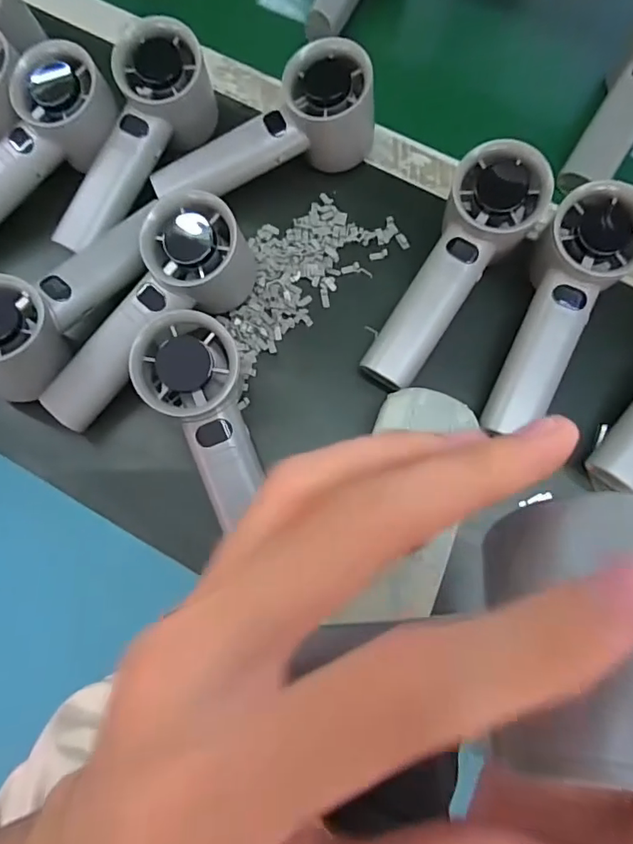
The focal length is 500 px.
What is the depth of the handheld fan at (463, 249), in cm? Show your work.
Endpoints: (533, 147), (361, 369)
Real span ≈ 17.9 cm
Span in the image = √((533 − 361)² + (369 − 147)²) = 281 px
Depth = focal length × real span / span in the image = 500 × 17.9 / 281 = 31.9 cm
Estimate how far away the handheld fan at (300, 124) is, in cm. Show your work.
Endpoints: (159, 197), (345, 38)
Real span ≈ 16.3 cm
Span in the image = √((345 − 159)² + (197 − 38)²) = 245 px
Depth = focal length × real span / span in the image = 500 × 16.3 / 245 = 33.3 cm
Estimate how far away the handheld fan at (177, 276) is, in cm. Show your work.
Endpoints: (218, 197), (80, 432)
Real span ≈ 16.8 cm
Span in the image = √((218 − 80)² + (432 − 197)²) = 273 px
Depth = focal length × real span / span in the image = 500 × 16.8 / 273 = 30.8 cm
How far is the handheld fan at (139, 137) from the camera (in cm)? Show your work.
Endpoints: (154, 16), (77, 253)
Real span ≈ 16.9 cm
Span in the image = √((154 − 77)² + (253 − 16)²) = 249 px
Depth = focal length × real span / span in the image = 500 × 16.9 / 249 = 33.9 cm
